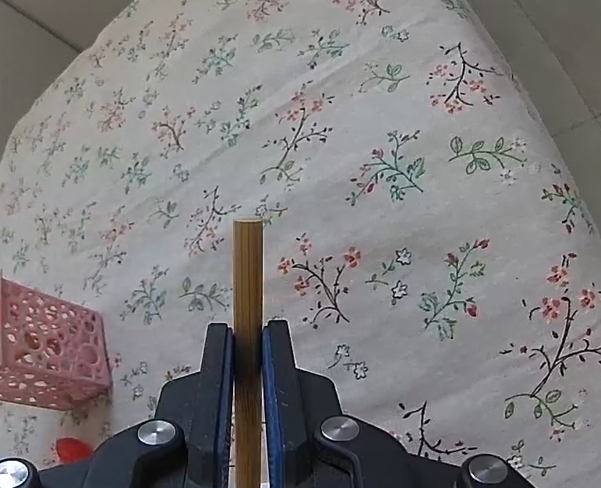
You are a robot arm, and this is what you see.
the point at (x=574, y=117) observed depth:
53.3 cm
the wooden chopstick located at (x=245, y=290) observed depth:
11.9 cm
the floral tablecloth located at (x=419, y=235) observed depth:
25.5 cm
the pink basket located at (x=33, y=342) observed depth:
30.1 cm
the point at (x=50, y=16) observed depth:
93.1 cm
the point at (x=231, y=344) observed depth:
11.4 cm
